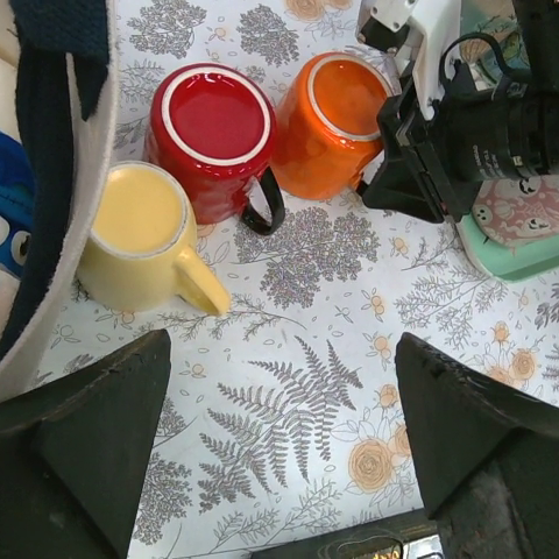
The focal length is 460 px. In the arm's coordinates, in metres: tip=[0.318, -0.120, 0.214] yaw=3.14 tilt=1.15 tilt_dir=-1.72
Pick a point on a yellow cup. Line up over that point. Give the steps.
Yellow cup: at (140, 261)
Going straight down, the gripper lands at: (196, 375)
Error right in the picture ≈ -0.047 m
Error up in the picture ≈ 0.052 m
Picture right, in the arm's axes = (cos(yaw), sin(yaw)) = (cos(3.14), sin(3.14)) = (-1.000, 0.002)
Picture up, in the arm's axes = (-sin(yaw), cos(yaw)) = (-0.002, -1.000)
Move = error right × picture right + error up × picture up = -0.047 × (-1.000, 0.002) + 0.052 × (-0.002, -1.000) = (0.047, -0.052) m
New position = tip + move = (0.318, -0.120) + (0.047, -0.052) = (0.365, -0.172) m
Distance to move = √(0.047² + (-0.052)²) = 0.070 m
Lined up before the move (within 0.02 m)? 0.070 ≥ 0.02, so no
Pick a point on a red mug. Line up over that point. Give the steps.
Red mug: at (212, 122)
Going straight down, the gripper lands at: (196, 375)
Error right in the picture ≈ -0.012 m (measured parallel to the ground, though from here the point appears right of the landing spot)
Error up in the picture ≈ 0.152 m
Picture right, in the arm's axes = (cos(yaw), sin(yaw)) = (cos(3.14), sin(3.14)) = (-1.000, 0.002)
Picture up, in the arm's axes = (-sin(yaw), cos(yaw)) = (-0.002, -1.000)
Move = error right × picture right + error up × picture up = -0.012 × (-1.000, 0.002) + 0.152 × (-0.002, -1.000) = (0.012, -0.152) m
New position = tip + move = (0.318, -0.120) + (0.012, -0.152) = (0.330, -0.272) m
Distance to move = √(0.012² + (-0.152)²) = 0.152 m
Lined up before the move (within 0.02 m)? 0.152 ≥ 0.02, so no
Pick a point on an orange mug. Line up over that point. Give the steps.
Orange mug: at (328, 140)
Going straight down, the gripper lands at: (196, 375)
Error right in the picture ≈ 0.068 m
Error up in the picture ≈ 0.156 m
Picture right, in the arm's axes = (cos(yaw), sin(yaw)) = (cos(3.14), sin(3.14)) = (-1.000, 0.002)
Picture up, in the arm's axes = (-sin(yaw), cos(yaw)) = (-0.002, -1.000)
Move = error right × picture right + error up × picture up = 0.068 × (-1.000, 0.002) + 0.156 × (-0.002, -1.000) = (-0.068, -0.156) m
New position = tip + move = (0.318, -0.120) + (-0.068, -0.156) = (0.250, -0.276) m
Distance to move = √((-0.068)² + (-0.156)²) = 0.170 m
Lined up before the move (within 0.02 m)? 0.170 ≥ 0.02, so no
